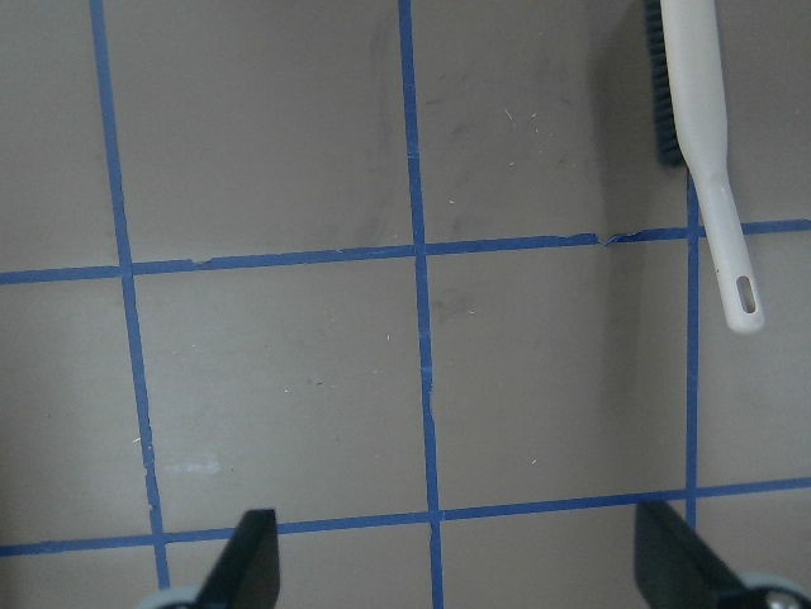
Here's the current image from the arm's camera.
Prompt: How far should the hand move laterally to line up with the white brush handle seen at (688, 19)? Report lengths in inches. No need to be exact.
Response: Looks like 8 inches right.

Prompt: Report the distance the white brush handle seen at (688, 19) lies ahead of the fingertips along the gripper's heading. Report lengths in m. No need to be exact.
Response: The white brush handle seen at (688, 19): 0.30 metres.

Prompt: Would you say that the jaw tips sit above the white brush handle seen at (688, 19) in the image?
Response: No.

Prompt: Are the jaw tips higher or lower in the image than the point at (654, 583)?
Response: The jaw tips are higher in the image.

